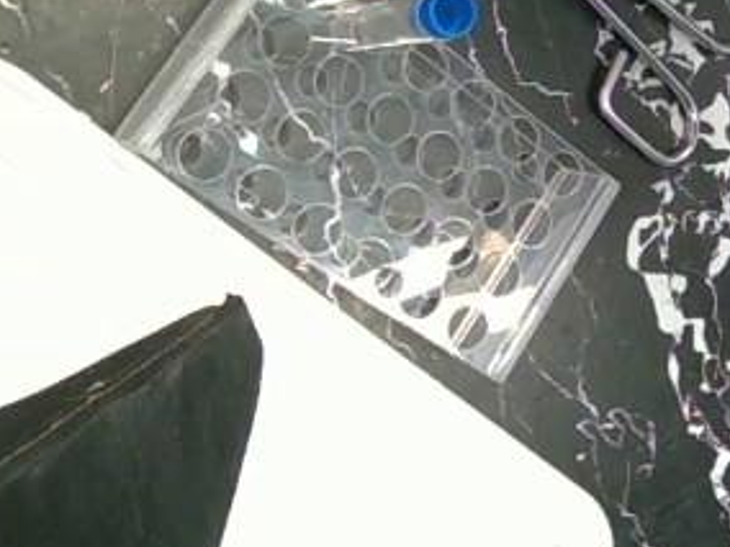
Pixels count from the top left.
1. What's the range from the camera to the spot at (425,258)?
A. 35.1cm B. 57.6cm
A. 35.1cm
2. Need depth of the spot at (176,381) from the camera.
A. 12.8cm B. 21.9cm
A. 12.8cm
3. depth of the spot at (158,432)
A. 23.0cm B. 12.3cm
B. 12.3cm
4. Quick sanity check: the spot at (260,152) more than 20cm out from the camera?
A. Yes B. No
A. Yes
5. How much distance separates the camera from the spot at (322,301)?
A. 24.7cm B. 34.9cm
B. 34.9cm
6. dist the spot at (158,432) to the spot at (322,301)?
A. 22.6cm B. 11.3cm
A. 22.6cm
